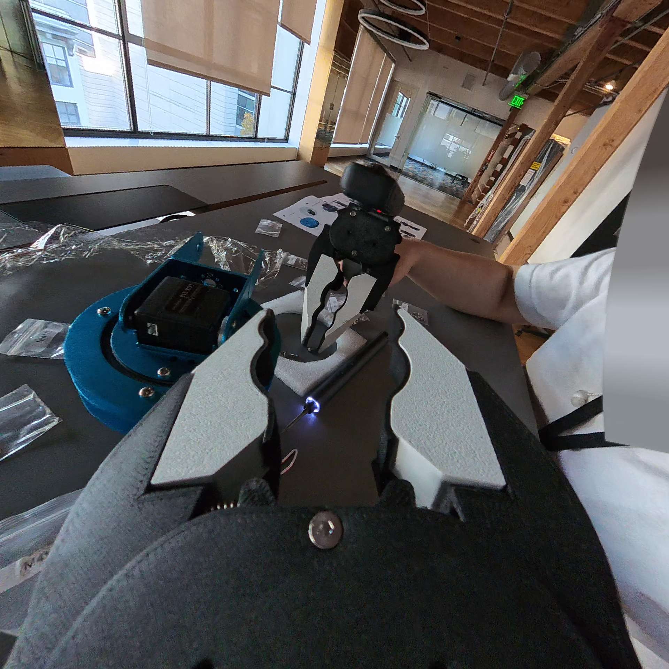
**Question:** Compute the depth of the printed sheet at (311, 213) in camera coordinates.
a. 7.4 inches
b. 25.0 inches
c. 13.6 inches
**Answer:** b

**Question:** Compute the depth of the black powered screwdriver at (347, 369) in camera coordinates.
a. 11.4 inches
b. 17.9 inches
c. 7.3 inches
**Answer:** a

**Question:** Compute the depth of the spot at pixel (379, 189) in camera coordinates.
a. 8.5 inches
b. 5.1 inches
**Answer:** a

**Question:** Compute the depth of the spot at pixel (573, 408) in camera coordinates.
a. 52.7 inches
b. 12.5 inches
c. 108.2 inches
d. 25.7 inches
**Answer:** b

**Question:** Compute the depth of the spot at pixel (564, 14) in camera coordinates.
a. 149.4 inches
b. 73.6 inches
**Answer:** a

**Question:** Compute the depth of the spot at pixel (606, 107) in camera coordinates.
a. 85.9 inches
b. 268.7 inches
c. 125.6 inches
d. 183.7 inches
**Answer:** d

